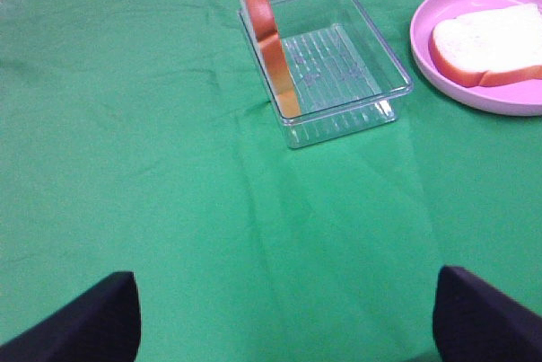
TCP advance needed to reach the plate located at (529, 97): 356 mm.
the plate lateral side relative to the gripper: Right.
